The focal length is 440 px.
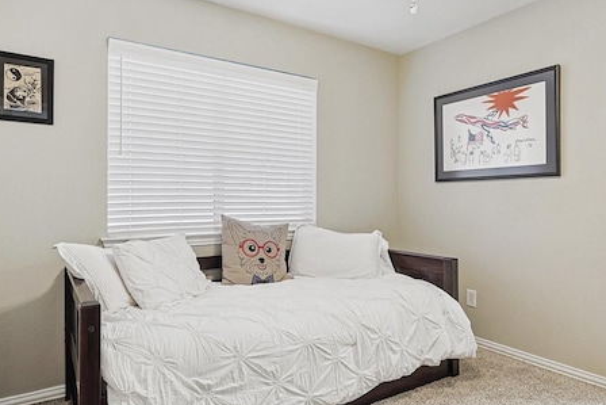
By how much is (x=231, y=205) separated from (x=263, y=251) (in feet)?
1.42

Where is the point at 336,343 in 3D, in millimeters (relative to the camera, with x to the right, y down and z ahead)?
(155, 653, 2025)

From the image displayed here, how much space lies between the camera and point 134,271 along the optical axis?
217 centimetres

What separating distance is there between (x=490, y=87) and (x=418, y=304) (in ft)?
5.53

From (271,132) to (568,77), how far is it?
6.42 feet

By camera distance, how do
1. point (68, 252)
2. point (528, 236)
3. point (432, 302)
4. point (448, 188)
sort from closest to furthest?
point (68, 252)
point (432, 302)
point (528, 236)
point (448, 188)

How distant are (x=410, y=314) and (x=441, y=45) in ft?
7.35

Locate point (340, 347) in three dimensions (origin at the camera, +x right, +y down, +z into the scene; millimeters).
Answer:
(175, 676, 2036)

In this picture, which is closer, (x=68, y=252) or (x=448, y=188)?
(x=68, y=252)

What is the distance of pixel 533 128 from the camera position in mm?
2841

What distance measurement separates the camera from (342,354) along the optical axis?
6.71 feet

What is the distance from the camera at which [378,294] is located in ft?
7.83

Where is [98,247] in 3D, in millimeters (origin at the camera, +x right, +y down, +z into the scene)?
(-1118, 246, 2437)

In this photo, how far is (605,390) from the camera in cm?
241

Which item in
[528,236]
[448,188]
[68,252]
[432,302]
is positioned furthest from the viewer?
[448,188]

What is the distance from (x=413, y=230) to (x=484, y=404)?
1.70 metres

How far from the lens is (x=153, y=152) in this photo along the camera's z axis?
275 centimetres

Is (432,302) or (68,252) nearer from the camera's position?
(68,252)

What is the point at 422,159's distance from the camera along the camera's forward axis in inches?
144

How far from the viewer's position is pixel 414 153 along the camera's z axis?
12.3 ft

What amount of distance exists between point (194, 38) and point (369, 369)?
2.26 meters

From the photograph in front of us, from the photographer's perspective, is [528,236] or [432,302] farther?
[528,236]

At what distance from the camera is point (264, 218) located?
3205 millimetres
